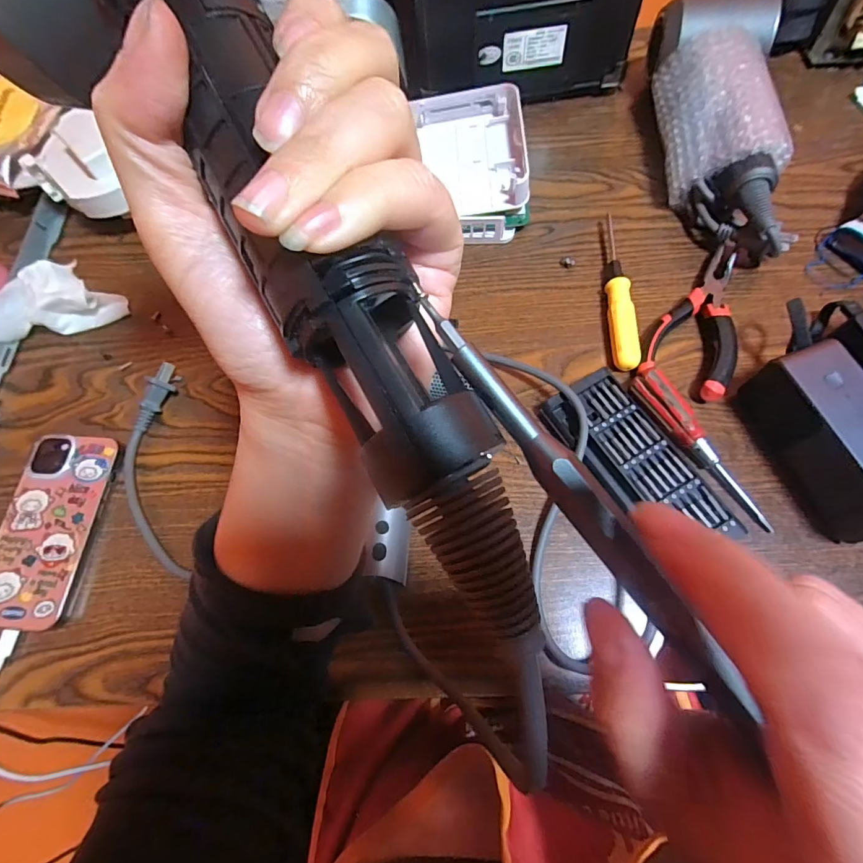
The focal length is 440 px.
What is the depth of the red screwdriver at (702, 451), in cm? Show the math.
Opposite edges: (638, 371), (773, 530)
Actual size parallel to the image plane ~ 15.4 cm
Size in the image = sqrt((773 - 638)**2 + (530 - 371)**2) = 209 px
Depth = focal length * actual size / size in the image = 440 * 15.4 / 209 = 32.4 cm
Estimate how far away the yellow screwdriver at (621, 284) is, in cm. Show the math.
Opposite edges: (609, 215), (628, 372)
Actual size parallel to the image plane ~ 13.7 cm
Size in the image = sqrt((628 - 609)**2 + (372 - 215)**2) = 158 px
Depth = focal length * actual size / size in the image = 440 * 13.7 / 158 = 38.2 cm
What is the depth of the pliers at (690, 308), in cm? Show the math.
Opposite edges: (733, 241), (637, 375)
Actual size parallel to the image plane ~ 13.7 cm
Size in the image = sqrt((733 - 637)**2 + (375 - 241)**2) = 165 px
Depth = focal length * actual size / size in the image = 440 * 13.7 / 165 = 36.5 cm
